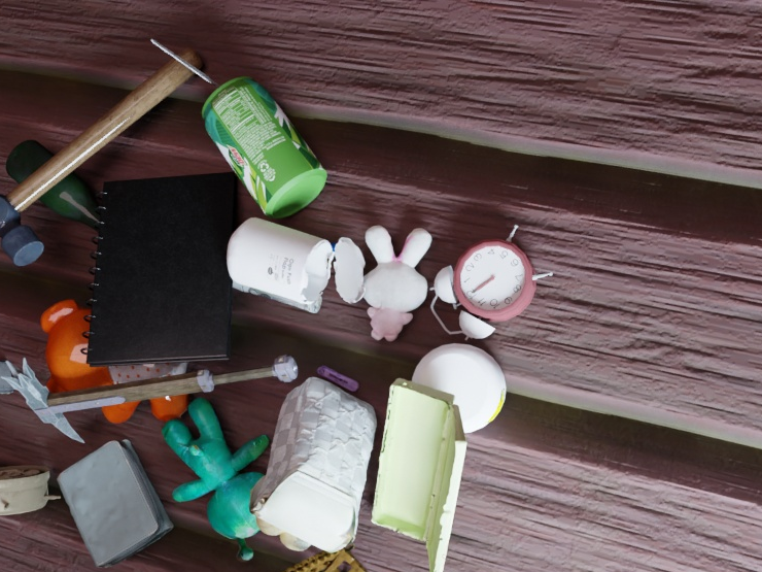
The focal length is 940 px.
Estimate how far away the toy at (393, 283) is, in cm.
103.3
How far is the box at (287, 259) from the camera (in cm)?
103.9
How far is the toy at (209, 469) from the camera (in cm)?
107.0
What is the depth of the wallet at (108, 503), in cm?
112.7
